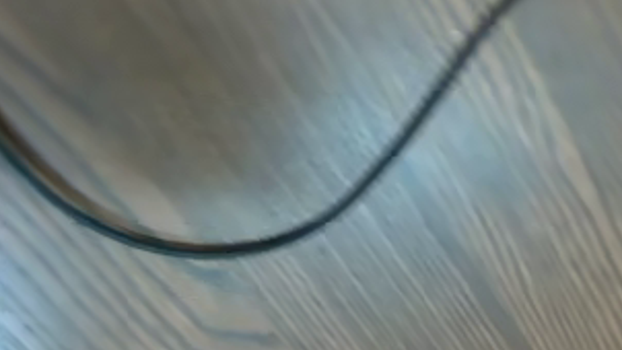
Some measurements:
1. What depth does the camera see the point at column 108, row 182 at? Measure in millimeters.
Around 274 millimeters.
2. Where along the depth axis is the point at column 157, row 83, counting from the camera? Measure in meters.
Around 0.269 meters.
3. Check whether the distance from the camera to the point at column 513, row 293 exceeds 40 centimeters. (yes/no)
No.
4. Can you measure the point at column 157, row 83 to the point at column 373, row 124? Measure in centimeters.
Around 8.8 centimeters.
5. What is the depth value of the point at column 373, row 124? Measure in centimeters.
Around 28.4 centimeters.
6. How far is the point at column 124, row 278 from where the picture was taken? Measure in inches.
Around 11.2 inches.
